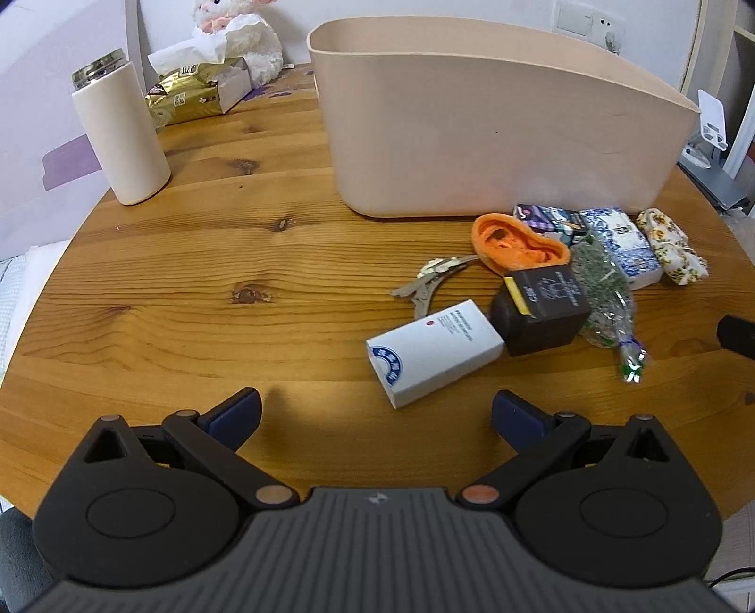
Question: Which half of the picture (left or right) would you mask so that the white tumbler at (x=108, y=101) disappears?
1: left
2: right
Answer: 1

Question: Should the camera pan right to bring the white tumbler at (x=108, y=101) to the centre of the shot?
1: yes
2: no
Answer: 2

